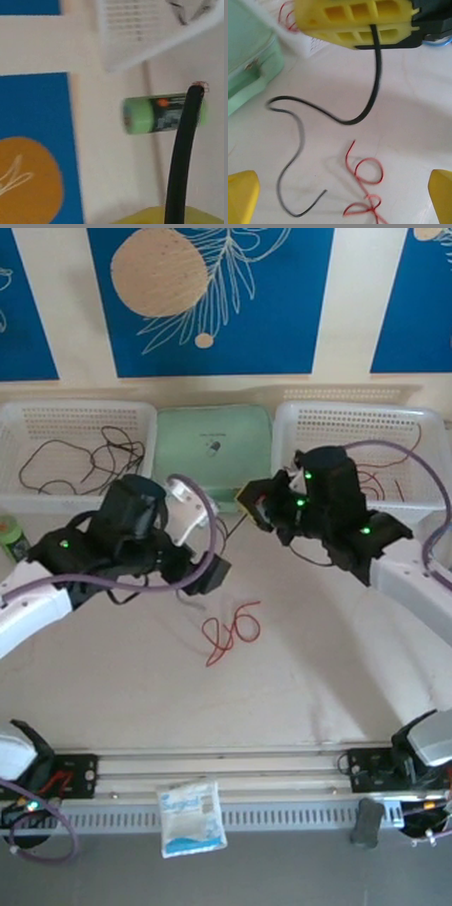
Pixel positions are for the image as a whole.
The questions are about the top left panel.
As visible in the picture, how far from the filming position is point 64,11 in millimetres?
777

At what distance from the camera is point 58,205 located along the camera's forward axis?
0.729 metres

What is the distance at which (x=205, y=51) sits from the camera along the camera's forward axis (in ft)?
1.790

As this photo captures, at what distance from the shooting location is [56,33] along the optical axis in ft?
2.517

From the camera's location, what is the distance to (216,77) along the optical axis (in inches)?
20.83

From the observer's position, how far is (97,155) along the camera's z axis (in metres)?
0.760

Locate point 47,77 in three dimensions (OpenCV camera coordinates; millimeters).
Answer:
(-112, -63, 752)

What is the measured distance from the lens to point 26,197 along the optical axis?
716 millimetres

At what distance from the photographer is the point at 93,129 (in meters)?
0.763

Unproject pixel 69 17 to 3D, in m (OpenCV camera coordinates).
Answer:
(-0.077, -0.178, 0.779)

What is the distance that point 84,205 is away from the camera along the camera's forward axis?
74.1 centimetres

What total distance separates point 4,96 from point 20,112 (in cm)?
3.7

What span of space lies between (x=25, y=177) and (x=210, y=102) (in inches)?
13.59

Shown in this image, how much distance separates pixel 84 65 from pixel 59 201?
24.4 cm

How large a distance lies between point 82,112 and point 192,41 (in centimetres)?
26.8

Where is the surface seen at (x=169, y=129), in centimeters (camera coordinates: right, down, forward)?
(7.9, 2.4, 55.7)

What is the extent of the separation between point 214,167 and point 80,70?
327 mm
